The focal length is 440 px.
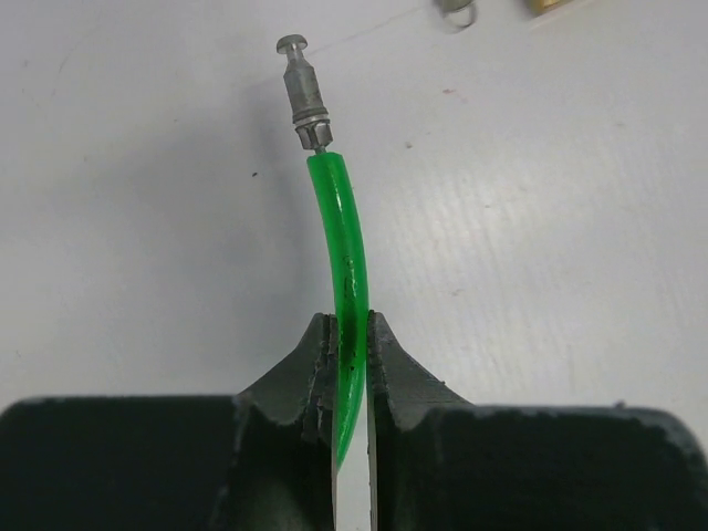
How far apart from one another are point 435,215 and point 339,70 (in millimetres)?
72

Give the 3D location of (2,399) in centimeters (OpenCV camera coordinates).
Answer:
(-15.9, 5.9, 19.4)

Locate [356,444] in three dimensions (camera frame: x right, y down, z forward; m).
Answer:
(0.001, 0.080, 0.200)

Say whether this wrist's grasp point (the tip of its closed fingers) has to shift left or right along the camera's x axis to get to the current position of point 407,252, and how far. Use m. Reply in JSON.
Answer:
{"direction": "right", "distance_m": 0.023}

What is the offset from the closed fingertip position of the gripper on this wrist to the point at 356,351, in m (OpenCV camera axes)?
(0.001, 0.008, -0.011)

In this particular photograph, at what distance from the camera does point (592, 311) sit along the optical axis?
19.3 cm

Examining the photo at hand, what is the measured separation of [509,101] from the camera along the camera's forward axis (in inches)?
7.06

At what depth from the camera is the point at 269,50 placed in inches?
6.88

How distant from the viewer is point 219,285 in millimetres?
188

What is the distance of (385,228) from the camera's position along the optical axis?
18.6cm

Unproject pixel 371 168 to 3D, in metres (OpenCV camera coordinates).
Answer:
(0.007, -0.042, 0.182)

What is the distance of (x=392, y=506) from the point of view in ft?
0.210

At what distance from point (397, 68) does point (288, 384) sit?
0.143 metres

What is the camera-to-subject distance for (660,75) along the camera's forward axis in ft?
0.587

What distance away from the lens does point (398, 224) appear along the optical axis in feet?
0.610

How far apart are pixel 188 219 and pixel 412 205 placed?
0.312 feet

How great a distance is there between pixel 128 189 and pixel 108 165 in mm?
13

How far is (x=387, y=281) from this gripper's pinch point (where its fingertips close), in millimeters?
44

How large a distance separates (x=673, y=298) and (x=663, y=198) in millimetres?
45

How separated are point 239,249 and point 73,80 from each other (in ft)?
0.313

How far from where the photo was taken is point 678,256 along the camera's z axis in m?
0.190

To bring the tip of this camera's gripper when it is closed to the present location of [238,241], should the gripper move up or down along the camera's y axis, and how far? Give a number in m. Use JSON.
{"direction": "up", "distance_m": 0.030}
